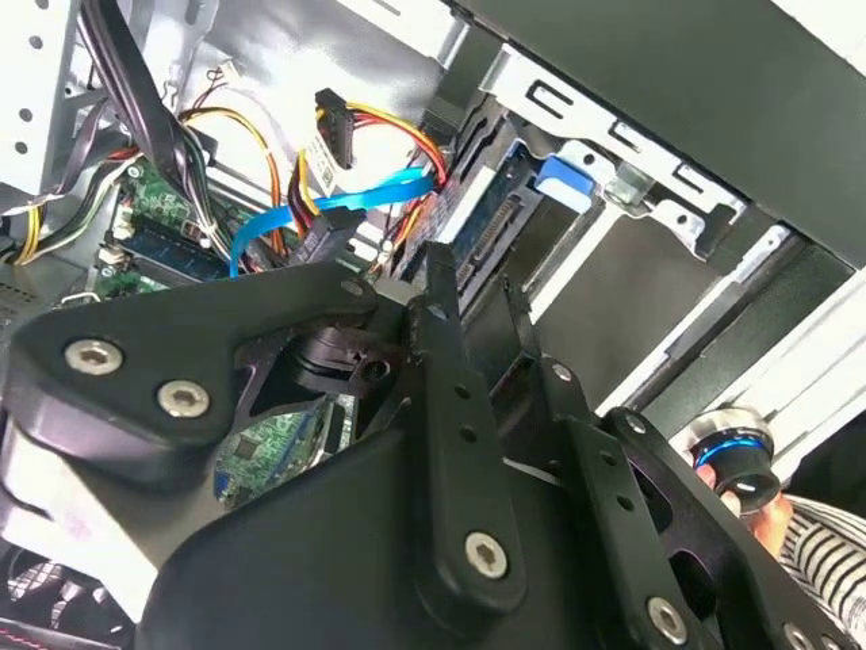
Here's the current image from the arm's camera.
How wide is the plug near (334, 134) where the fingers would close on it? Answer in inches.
0.5 in
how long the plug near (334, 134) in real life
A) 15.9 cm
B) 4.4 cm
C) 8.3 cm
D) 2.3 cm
D
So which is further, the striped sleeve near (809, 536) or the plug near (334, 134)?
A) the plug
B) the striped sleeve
B
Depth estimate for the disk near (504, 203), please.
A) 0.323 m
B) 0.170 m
B
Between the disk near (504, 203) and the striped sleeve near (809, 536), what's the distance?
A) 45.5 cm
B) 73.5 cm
B
